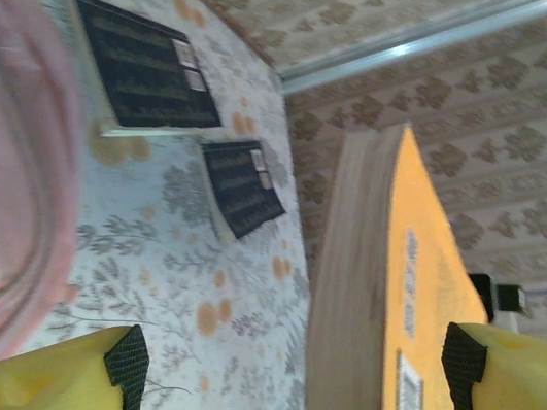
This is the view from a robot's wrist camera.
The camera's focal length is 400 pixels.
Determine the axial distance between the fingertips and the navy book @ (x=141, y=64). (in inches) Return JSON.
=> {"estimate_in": 14.2}
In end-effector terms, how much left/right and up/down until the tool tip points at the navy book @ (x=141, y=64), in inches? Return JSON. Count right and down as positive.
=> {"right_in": -6.1, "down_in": -0.6}
